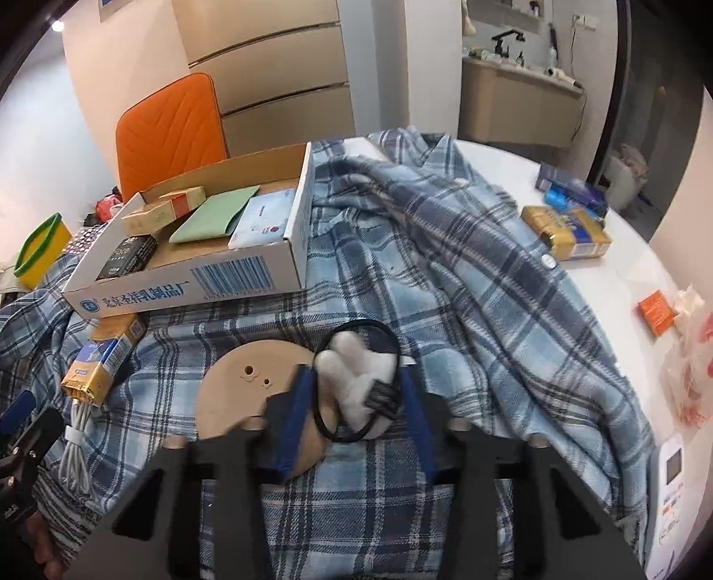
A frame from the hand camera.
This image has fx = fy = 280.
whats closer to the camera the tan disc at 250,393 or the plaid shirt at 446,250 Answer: the tan disc
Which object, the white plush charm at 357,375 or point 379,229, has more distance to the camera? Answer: Point 379,229 is farther.
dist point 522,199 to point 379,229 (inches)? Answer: ~6.7 inches
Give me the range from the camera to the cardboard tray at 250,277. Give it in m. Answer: 0.152 metres.
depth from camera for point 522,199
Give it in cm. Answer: It's about 23.9 centimetres away.
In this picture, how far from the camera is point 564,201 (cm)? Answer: Estimated at 21.9 centimetres.
